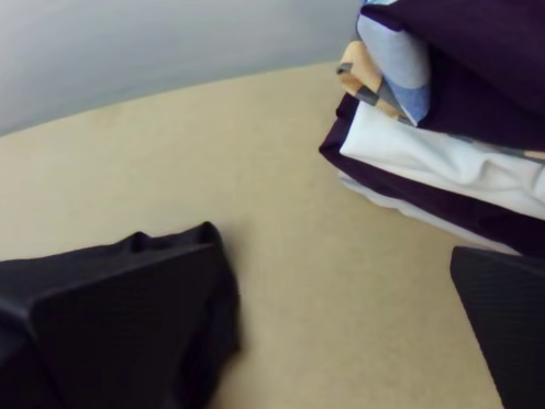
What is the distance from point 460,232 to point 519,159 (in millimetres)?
94

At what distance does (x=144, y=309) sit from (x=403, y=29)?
12.2 centimetres

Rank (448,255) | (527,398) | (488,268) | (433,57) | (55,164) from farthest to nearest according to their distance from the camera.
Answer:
1. (55,164)
2. (448,255)
3. (433,57)
4. (488,268)
5. (527,398)

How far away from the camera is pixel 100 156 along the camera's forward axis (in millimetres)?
374

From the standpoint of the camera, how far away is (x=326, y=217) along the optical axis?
11.01 inches

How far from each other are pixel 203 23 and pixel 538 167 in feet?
1.45

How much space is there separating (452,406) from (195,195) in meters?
0.25

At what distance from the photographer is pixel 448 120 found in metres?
0.16

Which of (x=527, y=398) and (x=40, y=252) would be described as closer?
(x=527, y=398)

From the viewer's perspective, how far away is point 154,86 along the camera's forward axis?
550 mm

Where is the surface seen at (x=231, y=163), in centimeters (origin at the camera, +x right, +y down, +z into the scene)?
(-3.6, -3.5, 32.7)

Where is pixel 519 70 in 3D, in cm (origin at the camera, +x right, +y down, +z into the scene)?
(8.7, -4.6, 10.7)

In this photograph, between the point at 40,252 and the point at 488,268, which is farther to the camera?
the point at 40,252

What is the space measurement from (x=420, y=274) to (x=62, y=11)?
1.790ft

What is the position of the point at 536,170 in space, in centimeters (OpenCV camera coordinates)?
(13.1, -1.4, 15.5)

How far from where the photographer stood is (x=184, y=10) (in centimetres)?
44.0

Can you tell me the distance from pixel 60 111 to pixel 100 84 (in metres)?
0.12

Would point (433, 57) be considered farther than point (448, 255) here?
No

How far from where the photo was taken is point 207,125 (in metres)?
0.36

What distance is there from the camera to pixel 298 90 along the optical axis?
1.165 feet

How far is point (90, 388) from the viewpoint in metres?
0.06

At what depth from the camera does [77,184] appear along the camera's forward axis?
1.187 ft

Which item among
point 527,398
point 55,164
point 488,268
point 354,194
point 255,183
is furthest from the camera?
point 55,164
